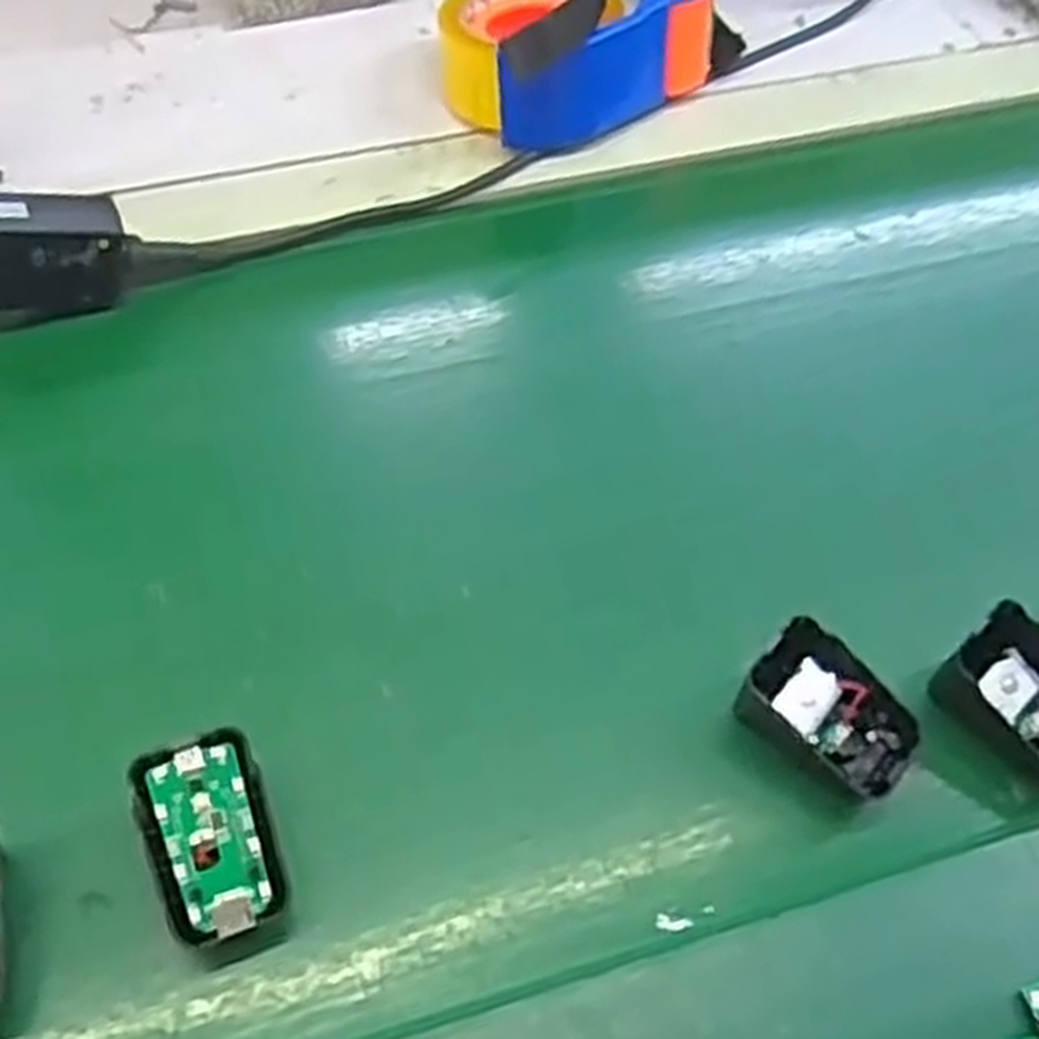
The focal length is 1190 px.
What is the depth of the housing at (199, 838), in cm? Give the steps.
Endpoints: (185, 741), (251, 942)
Actual size ≈ 7.5 cm
Size in the image = √((251 − 185)² + (942 − 741)²) = 212 px
Distance = focal length × actual size ÷ size in the image = 1190 × 7.5 ÷ 212 = 42.1 cm
